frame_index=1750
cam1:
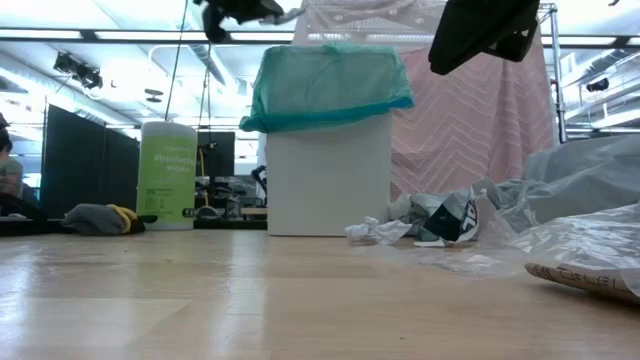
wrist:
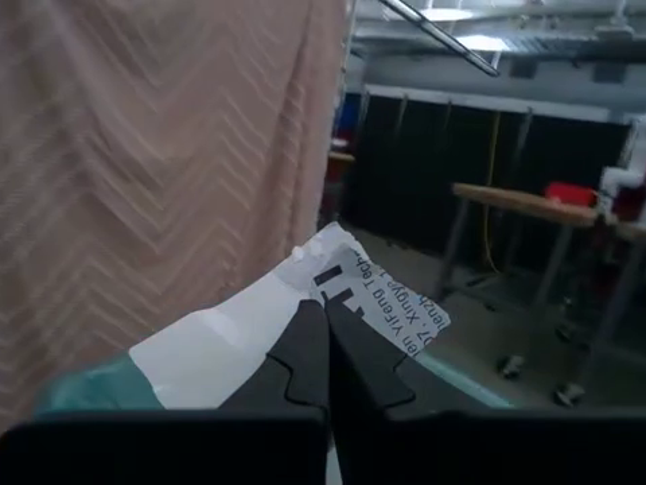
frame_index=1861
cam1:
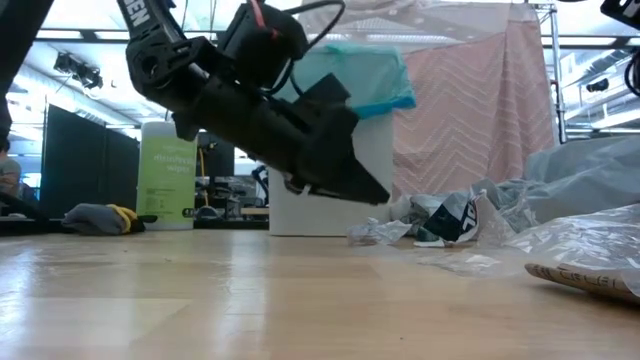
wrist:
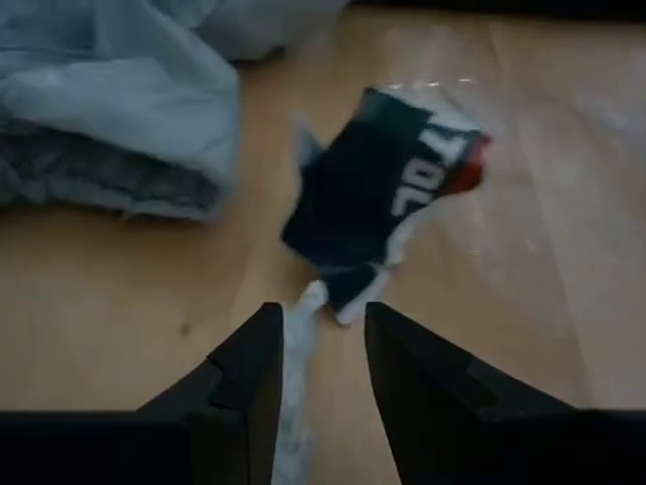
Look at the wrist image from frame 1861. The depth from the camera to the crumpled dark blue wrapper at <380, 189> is 0.2 m.
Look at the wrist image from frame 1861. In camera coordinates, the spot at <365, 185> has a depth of 0.2 m.
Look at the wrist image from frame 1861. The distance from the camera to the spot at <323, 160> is 0.2 m.
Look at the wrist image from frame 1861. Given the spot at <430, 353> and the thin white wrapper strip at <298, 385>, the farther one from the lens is the thin white wrapper strip at <298, 385>.
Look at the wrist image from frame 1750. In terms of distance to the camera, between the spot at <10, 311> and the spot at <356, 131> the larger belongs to the spot at <356, 131>.
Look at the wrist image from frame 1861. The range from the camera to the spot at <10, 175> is 0.2 m.
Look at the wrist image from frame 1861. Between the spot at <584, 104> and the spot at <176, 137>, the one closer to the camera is the spot at <176, 137>.
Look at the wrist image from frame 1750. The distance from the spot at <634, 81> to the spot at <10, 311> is 5.1 m.
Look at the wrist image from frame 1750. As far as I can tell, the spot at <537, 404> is 2.3 m from the camera.
